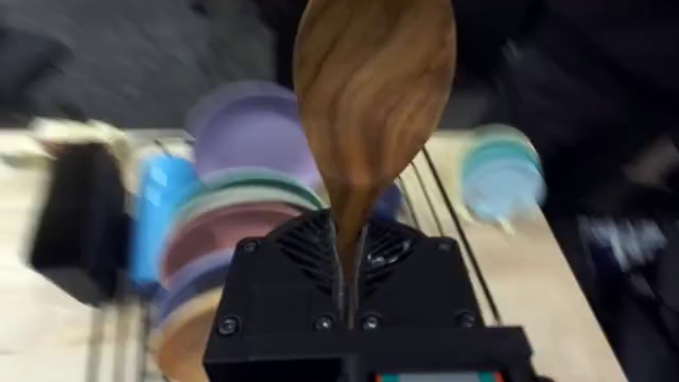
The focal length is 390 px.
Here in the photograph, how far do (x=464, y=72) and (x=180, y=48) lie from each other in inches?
56.34

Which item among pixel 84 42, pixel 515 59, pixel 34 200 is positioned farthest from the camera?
pixel 84 42

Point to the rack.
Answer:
(460, 229)

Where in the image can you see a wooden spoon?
(370, 101)

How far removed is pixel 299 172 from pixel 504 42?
4.099ft

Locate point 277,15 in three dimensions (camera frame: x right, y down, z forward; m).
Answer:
(-0.259, -0.661, 1.505)

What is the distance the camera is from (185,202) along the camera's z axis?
0.380 metres

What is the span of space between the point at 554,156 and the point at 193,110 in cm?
151.4

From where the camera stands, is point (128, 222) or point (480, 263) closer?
point (128, 222)

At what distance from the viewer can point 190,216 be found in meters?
0.358

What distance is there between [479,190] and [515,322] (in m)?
0.186

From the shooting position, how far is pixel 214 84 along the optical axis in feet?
6.293

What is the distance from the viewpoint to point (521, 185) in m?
0.559

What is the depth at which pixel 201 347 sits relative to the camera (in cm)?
38.3

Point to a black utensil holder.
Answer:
(79, 216)

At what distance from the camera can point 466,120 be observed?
139.8 cm

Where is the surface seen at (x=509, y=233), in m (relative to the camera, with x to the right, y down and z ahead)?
(0.261, 0.077, 0.611)

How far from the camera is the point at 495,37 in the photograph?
1431mm

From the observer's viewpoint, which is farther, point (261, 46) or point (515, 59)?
point (261, 46)

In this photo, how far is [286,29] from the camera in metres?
1.546
